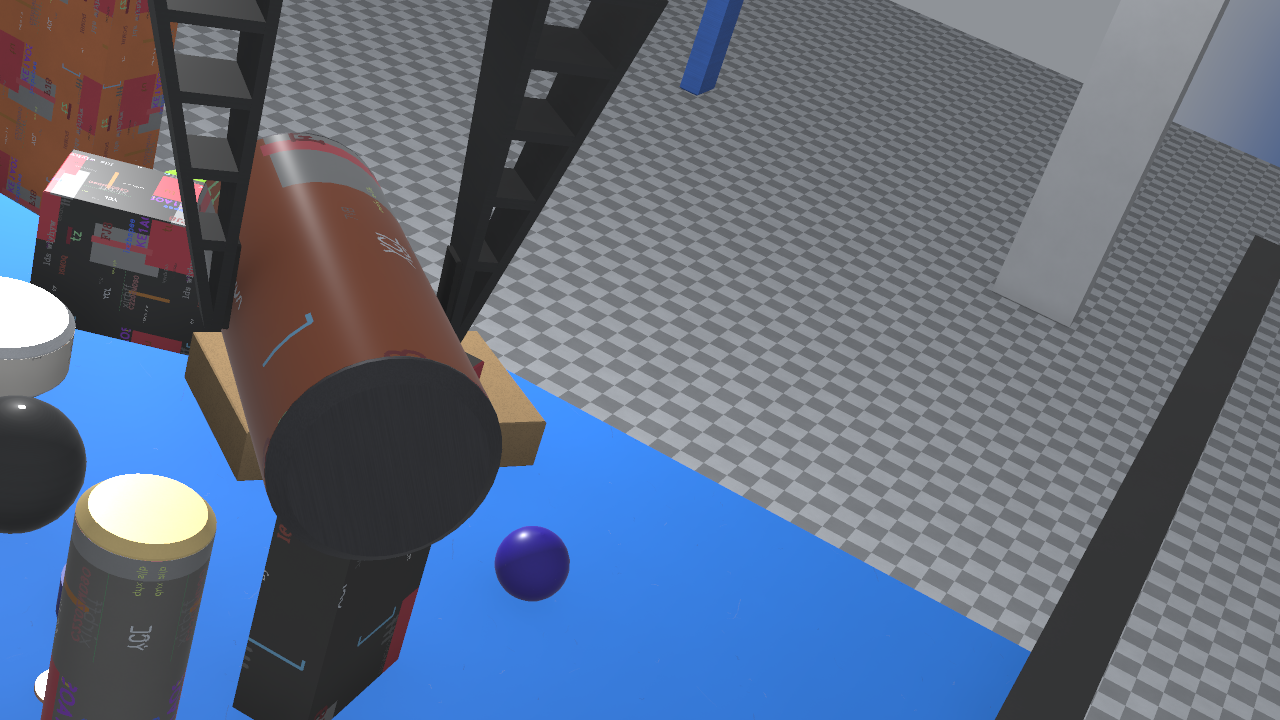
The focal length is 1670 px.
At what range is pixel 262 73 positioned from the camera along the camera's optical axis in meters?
0.366

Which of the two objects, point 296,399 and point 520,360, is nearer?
point 296,399

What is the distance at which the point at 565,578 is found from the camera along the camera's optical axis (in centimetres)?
87.8

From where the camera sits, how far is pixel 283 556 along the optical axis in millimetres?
711

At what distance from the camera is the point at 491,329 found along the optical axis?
2.585 meters

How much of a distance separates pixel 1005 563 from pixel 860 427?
35.1cm

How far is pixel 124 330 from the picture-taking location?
98.6cm

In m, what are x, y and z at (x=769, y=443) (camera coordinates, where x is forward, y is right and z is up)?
(2.532, 0.197, -0.127)

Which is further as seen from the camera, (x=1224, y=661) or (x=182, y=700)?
(x=1224, y=661)

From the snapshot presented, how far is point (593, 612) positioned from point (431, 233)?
197.9cm

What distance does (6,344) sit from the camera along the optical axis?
888mm

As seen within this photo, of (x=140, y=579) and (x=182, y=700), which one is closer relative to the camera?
(x=140, y=579)

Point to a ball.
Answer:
[532,563]

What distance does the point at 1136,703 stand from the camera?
7.266 ft

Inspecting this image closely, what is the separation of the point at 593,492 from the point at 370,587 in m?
0.280

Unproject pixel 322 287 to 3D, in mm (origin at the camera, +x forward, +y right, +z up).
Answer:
(382, -73, 17)

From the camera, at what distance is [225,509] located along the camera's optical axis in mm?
879

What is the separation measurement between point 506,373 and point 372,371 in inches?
26.42
